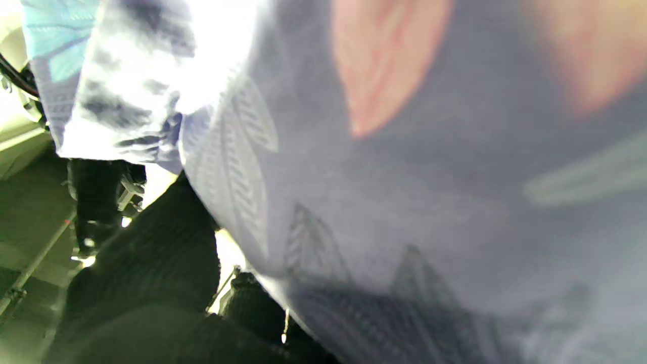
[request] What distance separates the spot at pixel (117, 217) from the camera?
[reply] 15.5 centimetres.
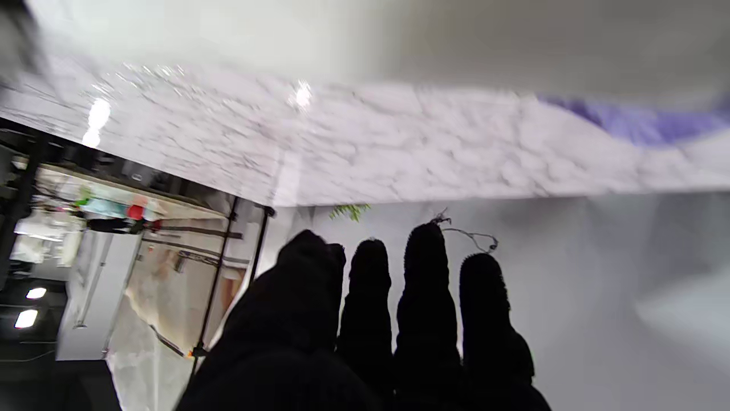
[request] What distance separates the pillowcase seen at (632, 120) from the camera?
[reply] 22.2 centimetres.
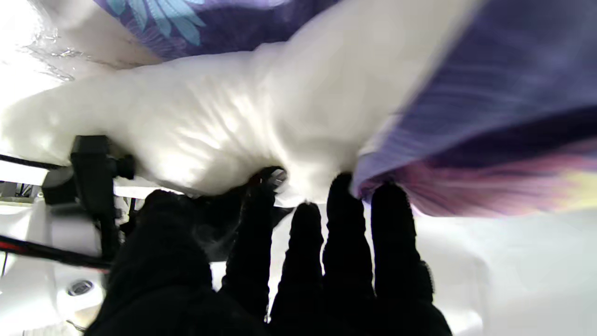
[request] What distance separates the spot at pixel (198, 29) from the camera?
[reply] 18.5 centimetres.
